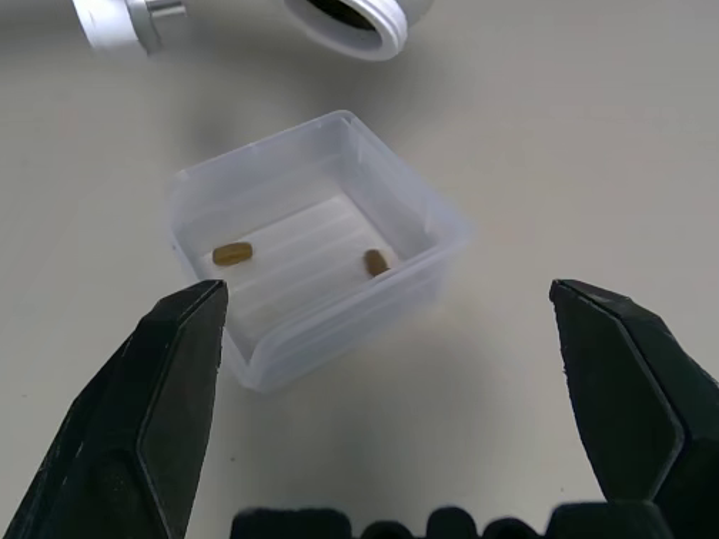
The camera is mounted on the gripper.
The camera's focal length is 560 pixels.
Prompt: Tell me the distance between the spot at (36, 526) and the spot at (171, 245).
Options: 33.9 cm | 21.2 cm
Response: 21.2 cm

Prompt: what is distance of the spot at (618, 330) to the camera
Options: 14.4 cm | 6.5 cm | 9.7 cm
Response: 9.7 cm

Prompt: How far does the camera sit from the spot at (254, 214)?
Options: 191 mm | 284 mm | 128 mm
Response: 284 mm

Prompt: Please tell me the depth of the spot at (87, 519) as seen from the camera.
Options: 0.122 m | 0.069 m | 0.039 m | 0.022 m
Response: 0.069 m

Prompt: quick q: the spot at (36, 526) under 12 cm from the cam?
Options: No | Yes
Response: Yes

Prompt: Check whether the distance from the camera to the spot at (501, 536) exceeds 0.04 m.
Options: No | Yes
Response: Yes

